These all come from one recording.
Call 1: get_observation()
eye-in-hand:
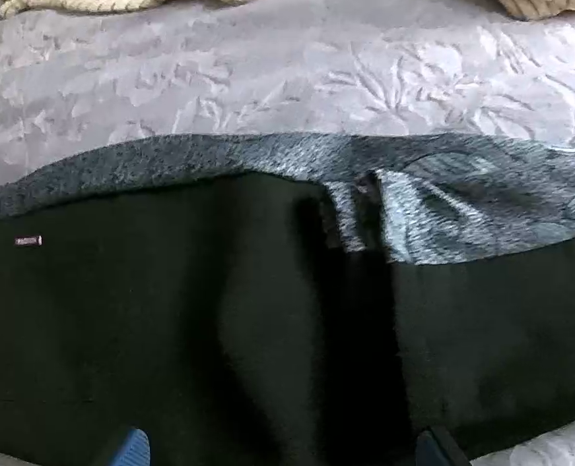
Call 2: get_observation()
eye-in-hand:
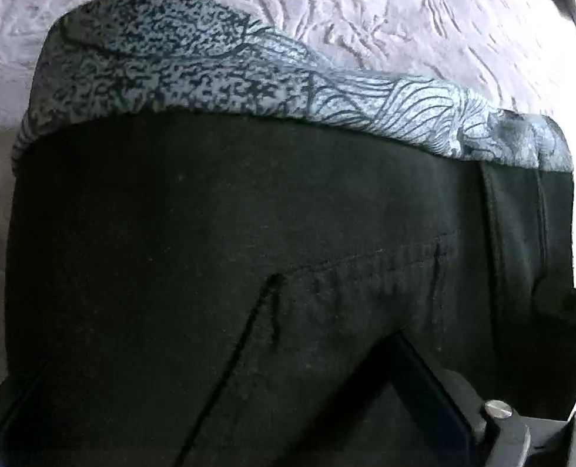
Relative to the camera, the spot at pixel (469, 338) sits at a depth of 14 cm.
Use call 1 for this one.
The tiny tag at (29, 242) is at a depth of 23 cm.
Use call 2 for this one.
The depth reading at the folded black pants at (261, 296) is 9 cm.
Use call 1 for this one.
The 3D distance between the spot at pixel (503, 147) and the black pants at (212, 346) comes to 22 cm.
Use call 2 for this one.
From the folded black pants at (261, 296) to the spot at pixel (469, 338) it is 10 cm.
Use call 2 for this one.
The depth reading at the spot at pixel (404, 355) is 10 cm.
